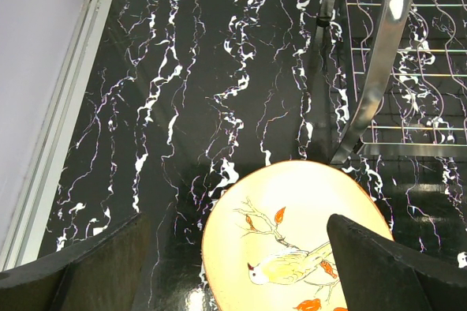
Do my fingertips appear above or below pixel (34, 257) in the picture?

above

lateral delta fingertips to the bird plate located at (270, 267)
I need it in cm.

3.0 cm to the right

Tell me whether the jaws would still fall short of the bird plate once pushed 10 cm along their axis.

no

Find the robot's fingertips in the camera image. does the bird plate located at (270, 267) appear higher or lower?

lower

